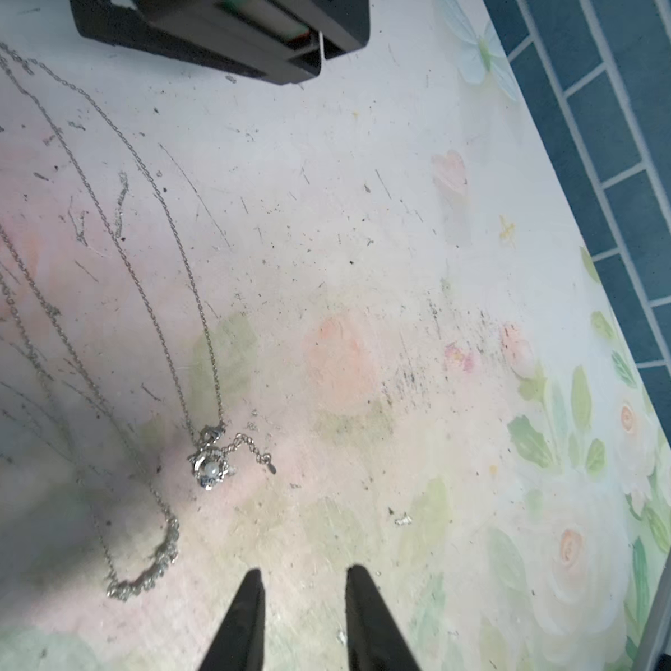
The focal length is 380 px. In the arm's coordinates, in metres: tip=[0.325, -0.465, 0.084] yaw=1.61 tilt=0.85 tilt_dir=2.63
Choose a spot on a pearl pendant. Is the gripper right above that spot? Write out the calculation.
Pearl pendant: pixel (208, 465)
Spot straight below the gripper: (221, 528)
Offset right in the image ≈ -0.007 m
Offset up in the image ≈ 0.022 m
Image right, in the arm's axes = (cos(yaw), sin(yaw)) = (cos(1.61), sin(1.61)) = (-0.039, 0.999)
Image up, in the arm's axes = (-sin(yaw), cos(yaw)) = (-0.999, -0.039)
Move = offset right * image right + offset up * image up = -0.007 * (-0.039, 0.999) + 0.022 * (-0.999, -0.039) = (-0.022, -0.008) m
New position = tip + move = (0.325, -0.465) + (-0.022, -0.008) = (0.303, -0.473) m
Length of the move = sqrt((-0.022)^2 + (-0.008)^2) = 0.023 m
Lined up (within 0.02 m)? 0.023 >= 0.02, so no
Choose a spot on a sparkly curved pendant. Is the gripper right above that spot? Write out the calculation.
Sparkly curved pendant: pixel (147, 571)
Spot straight below the gripper: (221, 528)
Offset right in the image ≈ -0.027 m
Offset up in the image ≈ -0.012 m
Image right, in the arm's axes = (cos(yaw), sin(yaw)) = (cos(1.61), sin(1.61)) = (-0.039, 0.999)
Image up, in the arm's axes = (-sin(yaw), cos(yaw)) = (-0.999, -0.039)
Move = offset right * image right + offset up * image up = -0.027 * (-0.039, 0.999) + (-0.012) * (-0.999, -0.039) = (0.013, -0.027) m
New position = tip + move = (0.325, -0.465) + (0.013, -0.027) = (0.338, -0.492) m
Length of the move = sqrt(0.013^2 + (-0.027)^2) = 0.030 m
Lined up (within 0.02 m)? 0.030 >= 0.02, so no
